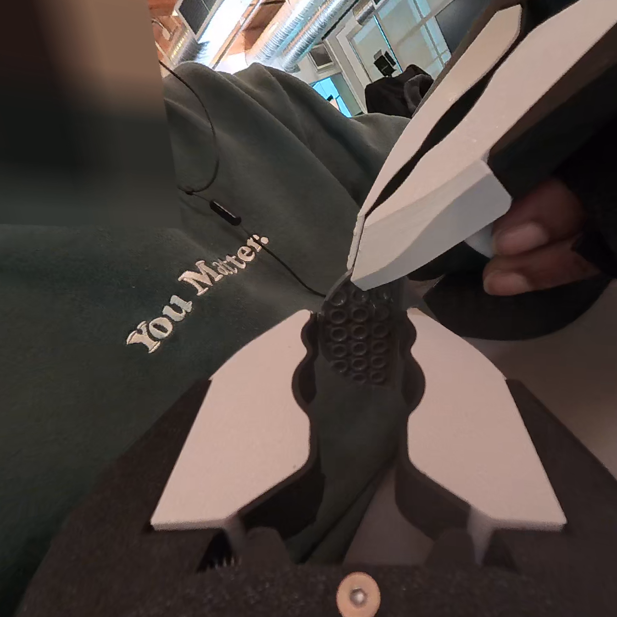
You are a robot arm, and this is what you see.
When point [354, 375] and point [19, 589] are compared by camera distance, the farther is point [19, 589].
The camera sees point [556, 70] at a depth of 7.5 cm.
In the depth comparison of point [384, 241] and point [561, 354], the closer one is point [384, 241].
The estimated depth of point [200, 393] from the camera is 9.2 cm.
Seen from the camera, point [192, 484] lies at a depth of 7.0 cm.
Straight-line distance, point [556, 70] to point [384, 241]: 5.4 cm.
